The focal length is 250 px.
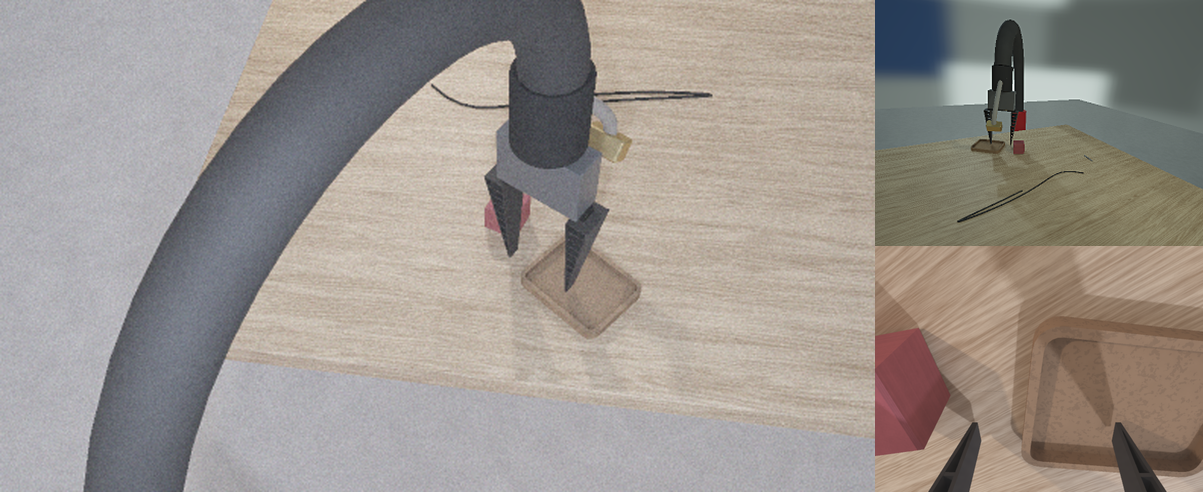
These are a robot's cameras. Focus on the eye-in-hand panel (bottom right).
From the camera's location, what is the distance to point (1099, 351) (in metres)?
0.108

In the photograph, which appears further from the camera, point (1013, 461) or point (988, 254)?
point (1013, 461)

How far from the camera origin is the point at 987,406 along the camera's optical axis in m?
0.128

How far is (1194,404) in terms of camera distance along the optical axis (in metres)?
0.123

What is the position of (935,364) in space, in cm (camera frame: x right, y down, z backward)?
(-4.6, -0.2, -11.3)

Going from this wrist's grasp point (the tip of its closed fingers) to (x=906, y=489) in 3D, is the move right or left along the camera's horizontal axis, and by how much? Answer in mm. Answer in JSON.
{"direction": "left", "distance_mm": 91}

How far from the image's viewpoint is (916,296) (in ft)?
0.323

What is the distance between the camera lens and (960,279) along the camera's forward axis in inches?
3.74

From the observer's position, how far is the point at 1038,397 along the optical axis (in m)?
0.121

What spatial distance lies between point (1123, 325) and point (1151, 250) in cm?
2.8

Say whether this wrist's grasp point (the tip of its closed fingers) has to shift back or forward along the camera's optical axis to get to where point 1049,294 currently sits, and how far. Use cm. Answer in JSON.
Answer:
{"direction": "back", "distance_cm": 2.8}

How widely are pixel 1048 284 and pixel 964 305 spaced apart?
3.4 centimetres

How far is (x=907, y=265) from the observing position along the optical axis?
0.093 m

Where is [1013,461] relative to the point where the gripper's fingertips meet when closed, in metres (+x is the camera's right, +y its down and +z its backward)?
(-0.019, 0.024, -0.025)

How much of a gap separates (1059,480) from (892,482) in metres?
0.107

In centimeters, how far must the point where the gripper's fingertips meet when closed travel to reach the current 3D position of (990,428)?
3.2

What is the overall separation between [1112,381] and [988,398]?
60 mm

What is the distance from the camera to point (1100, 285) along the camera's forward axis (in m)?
0.096

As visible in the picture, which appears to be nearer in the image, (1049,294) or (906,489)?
(1049,294)

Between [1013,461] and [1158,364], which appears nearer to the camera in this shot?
[1158,364]

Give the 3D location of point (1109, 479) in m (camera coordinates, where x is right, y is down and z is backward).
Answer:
(0.045, 0.070, -0.159)

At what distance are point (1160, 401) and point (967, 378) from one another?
94mm

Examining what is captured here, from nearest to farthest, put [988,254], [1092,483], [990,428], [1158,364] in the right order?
1. [988,254]
2. [1158,364]
3. [990,428]
4. [1092,483]

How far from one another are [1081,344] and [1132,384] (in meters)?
0.033

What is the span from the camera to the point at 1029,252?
0.295 ft

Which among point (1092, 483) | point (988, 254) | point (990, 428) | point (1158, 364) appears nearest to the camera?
point (988, 254)

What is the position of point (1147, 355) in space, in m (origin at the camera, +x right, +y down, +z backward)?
(0.047, -0.006, -0.109)
